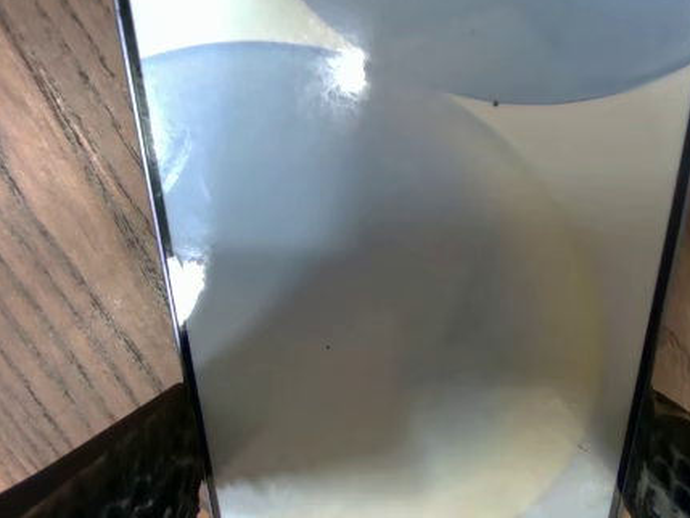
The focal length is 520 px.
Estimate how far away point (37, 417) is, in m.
0.101
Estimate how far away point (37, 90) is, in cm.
7.9
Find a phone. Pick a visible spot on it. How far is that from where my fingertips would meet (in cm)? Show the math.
Where the fingertips would meet: at (419, 414), depth ≈ 9.5 cm
Phone: at (420, 100), depth ≈ 6.7 cm
Forward = object depth − fingertip depth = 6.7 − 9.5 = -2.8 cm
Right of the fingertips ≈ 0.0 cm
Down from the fingertips ≈ -5.0 cm
Straight-line distance = √(forward² + right² + down²) = √((-2.8)² + 0.0² + (-5.0)²) = 5.7 cm
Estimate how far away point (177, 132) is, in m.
0.069
